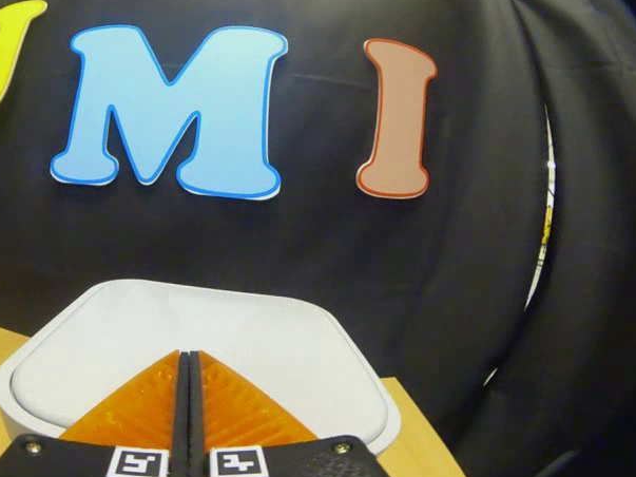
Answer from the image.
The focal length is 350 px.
Between the point at column 379, row 255 and the point at column 241, row 384, the one that comes first in depth is the point at column 241, row 384.
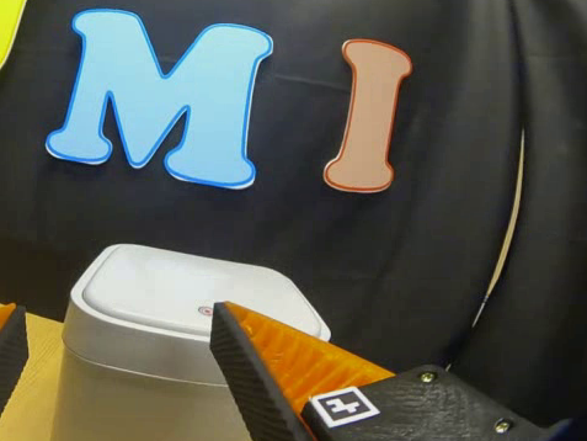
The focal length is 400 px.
Between the point at column 118, row 436 and the point at column 371, row 320, the one that comes first in depth is the point at column 118, row 436.
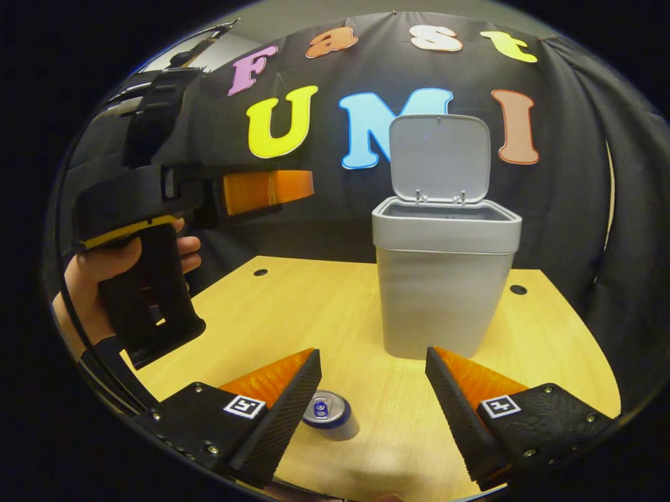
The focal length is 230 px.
Between the point at column 484, row 283 and the point at column 510, row 386, the one that comes first in depth is the point at column 510, row 386.
